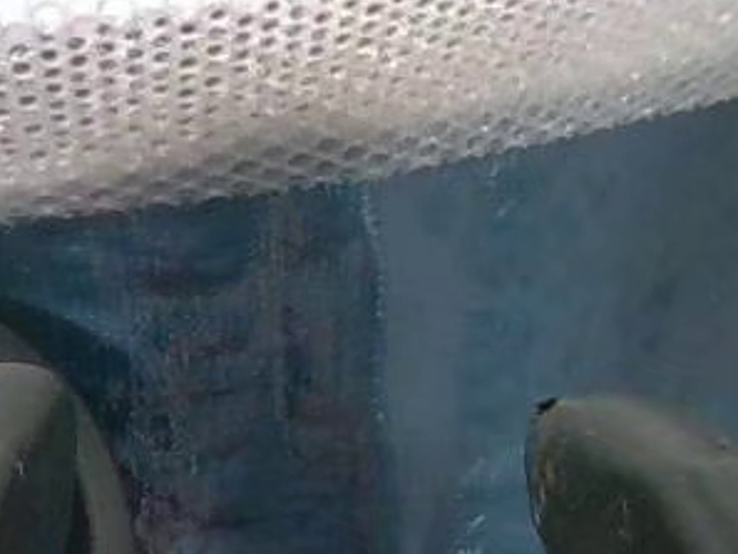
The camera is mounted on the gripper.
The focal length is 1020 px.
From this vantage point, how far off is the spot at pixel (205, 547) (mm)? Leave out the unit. 432
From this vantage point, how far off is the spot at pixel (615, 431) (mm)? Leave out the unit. 89
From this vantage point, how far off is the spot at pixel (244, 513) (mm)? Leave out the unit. 428
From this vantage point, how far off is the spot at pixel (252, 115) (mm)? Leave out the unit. 312
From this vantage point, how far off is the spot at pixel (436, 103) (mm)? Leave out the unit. 323
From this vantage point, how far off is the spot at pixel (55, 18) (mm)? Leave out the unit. 256
